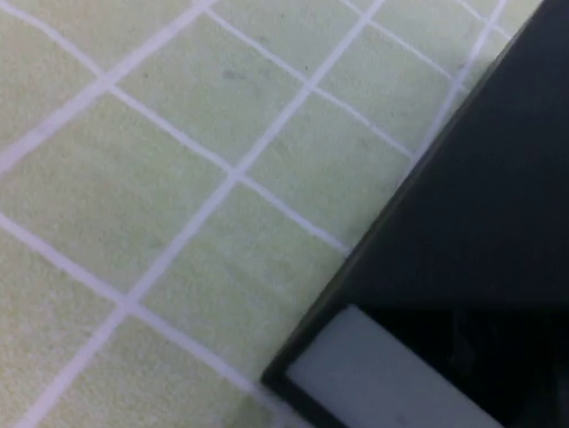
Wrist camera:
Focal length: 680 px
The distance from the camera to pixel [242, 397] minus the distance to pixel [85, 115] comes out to -2.6 centimetres.
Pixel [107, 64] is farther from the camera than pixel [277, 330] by 2.5 centimetres.
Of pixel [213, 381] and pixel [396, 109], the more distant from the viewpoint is pixel [396, 109].
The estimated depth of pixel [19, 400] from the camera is 12.3 centimetres.
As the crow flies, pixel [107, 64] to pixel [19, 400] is 8.9 centimetres.
